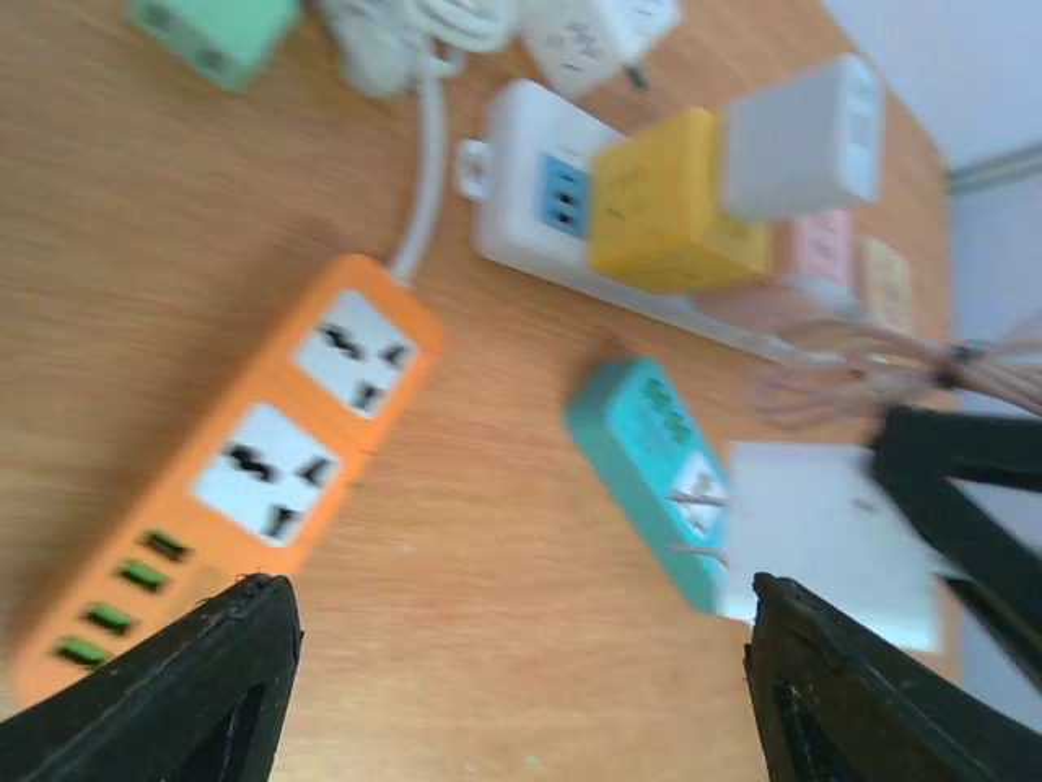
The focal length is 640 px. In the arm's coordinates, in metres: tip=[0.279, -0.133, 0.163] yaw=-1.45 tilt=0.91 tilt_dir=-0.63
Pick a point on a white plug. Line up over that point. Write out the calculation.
White plug: at (583, 41)
Where the gripper would land: (243, 548)
Gap right in the picture ≈ 0.132 m
Gap up in the picture ≈ 0.227 m
Picture right, in the arm's axes = (cos(yaw), sin(yaw)) = (cos(-1.45), sin(-1.45)) = (0.121, -0.993)
Picture up, in the arm's axes = (-sin(yaw), cos(yaw)) = (0.993, 0.121)
Move = gap right × picture right + gap up × picture up = 0.132 × (0.121, -0.993) + 0.227 × (0.993, 0.121) = (0.241, -0.104) m
New position = tip + move = (0.279, -0.133) + (0.241, -0.104) = (0.520, -0.237) m
Distance to move = √(0.241² + (-0.104)²) = 0.262 m
Already lined up (within 0.02 m)? 0.262 ≥ 0.02, so no
